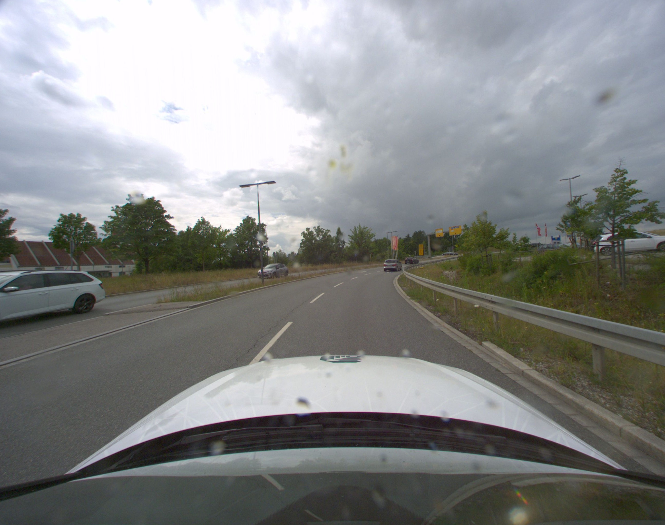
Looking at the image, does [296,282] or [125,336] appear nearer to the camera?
[125,336]

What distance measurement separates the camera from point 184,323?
20.8 feet

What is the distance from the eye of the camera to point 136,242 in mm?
31824

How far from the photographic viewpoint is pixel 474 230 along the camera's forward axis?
21.3 m

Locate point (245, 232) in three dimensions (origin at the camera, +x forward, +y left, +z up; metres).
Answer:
(44.42, 16.37, 4.95)

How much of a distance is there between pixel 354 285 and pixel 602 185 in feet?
39.9

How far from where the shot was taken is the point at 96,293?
29.1 feet

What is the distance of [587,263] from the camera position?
39.4ft

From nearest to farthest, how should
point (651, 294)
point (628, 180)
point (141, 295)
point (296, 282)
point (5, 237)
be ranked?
1. point (651, 294)
2. point (628, 180)
3. point (141, 295)
4. point (296, 282)
5. point (5, 237)

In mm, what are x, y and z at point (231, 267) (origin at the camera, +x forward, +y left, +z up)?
(44505, 18852, -1171)

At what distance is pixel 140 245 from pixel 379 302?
35103 mm

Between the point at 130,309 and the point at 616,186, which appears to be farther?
the point at 616,186

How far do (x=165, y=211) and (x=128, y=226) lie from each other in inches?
184

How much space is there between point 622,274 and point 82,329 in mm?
18456

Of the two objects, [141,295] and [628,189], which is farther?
[141,295]

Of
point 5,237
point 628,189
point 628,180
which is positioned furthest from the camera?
point 5,237

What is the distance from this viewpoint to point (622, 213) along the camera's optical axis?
9164 mm

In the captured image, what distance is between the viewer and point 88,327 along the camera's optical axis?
20.4 feet

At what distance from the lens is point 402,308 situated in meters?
8.02

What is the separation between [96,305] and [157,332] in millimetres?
5787

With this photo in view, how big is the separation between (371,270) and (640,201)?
90.4 feet

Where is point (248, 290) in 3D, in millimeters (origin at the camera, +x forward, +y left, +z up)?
(12557, 4451, -1487)

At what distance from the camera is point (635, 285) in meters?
8.98
